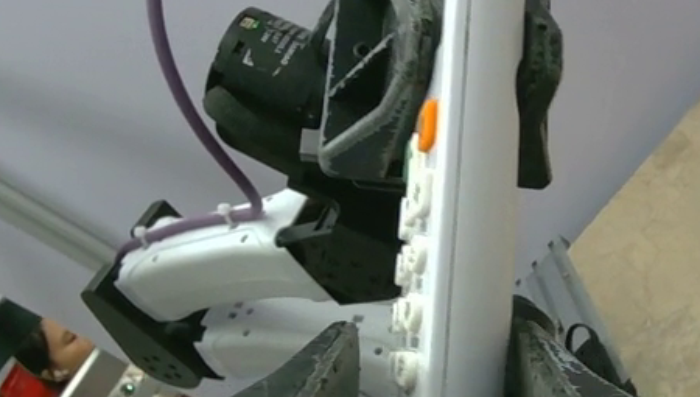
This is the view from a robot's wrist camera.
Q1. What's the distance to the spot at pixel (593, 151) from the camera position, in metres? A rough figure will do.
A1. 0.69 metres or so.

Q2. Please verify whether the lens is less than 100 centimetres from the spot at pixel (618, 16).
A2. Yes.

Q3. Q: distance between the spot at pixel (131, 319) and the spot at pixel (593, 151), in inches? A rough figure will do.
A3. I get 19 inches.

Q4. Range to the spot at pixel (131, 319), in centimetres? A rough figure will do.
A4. That's 51 centimetres.

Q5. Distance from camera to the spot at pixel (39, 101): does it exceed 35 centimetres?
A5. Yes.

